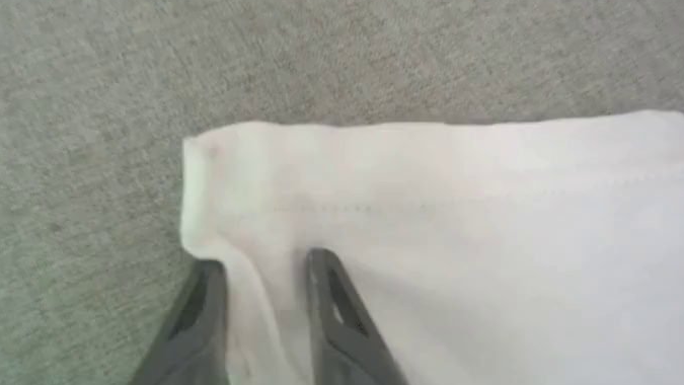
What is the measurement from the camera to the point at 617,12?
0.501 feet

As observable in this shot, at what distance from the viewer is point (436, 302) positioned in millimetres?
112

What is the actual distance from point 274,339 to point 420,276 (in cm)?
3.6

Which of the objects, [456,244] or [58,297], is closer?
[58,297]

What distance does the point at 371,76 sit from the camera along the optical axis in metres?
0.125

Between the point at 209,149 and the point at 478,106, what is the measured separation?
0.068 m

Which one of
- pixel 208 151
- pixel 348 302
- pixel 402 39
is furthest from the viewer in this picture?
pixel 402 39

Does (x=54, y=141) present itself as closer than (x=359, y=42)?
Yes

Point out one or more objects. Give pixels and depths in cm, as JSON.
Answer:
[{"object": "white sleeve", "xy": [503, 295], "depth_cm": 11.8}]

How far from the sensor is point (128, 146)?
0.105m

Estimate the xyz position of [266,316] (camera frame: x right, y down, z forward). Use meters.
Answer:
(-0.015, 0.025, 0.098)

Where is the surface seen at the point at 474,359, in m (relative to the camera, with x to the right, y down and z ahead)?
(0.028, 0.036, 0.112)

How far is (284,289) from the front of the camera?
10.2 centimetres

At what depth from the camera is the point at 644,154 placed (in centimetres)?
13.7

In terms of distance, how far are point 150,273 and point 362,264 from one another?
4.5 cm

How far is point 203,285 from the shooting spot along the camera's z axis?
0.280 feet

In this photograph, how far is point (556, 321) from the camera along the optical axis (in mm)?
119

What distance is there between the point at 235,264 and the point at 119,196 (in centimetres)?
2.9
